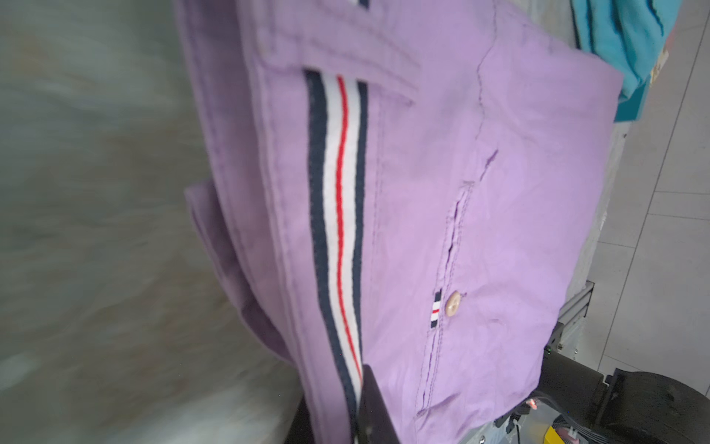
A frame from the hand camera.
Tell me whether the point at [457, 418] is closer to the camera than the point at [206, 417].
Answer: nope
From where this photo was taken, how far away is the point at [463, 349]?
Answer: about 17.2 cm
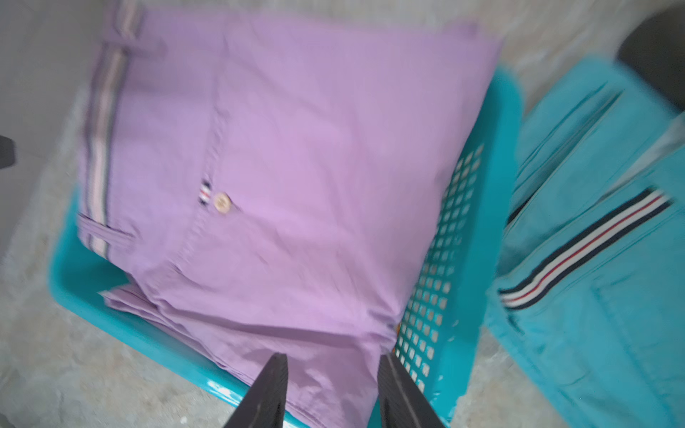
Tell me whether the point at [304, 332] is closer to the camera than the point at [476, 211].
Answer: nope
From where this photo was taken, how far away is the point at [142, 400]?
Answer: about 29.6 cm
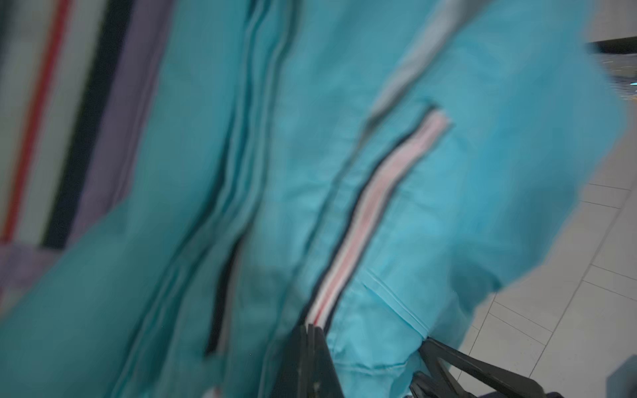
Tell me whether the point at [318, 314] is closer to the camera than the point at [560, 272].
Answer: yep
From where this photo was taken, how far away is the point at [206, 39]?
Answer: about 5.7 cm
